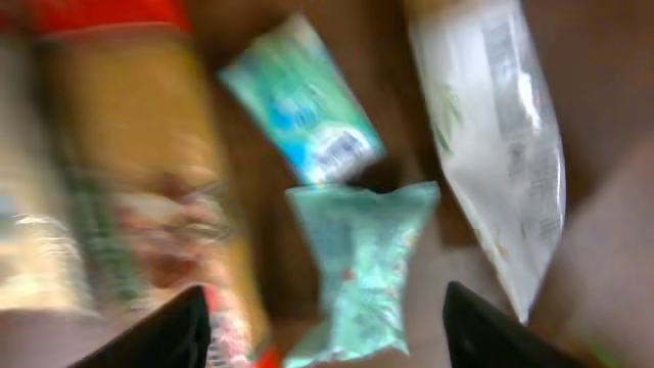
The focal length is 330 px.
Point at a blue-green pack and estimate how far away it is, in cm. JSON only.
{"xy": [301, 102], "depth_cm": 16.7}
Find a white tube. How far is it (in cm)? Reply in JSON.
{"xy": [502, 143], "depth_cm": 17.7}
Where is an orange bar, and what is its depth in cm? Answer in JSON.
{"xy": [134, 175], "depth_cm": 15.8}
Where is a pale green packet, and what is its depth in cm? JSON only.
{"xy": [357, 267], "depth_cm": 18.2}
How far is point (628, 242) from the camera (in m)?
0.257
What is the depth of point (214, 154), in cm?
17.4
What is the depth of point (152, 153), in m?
0.160
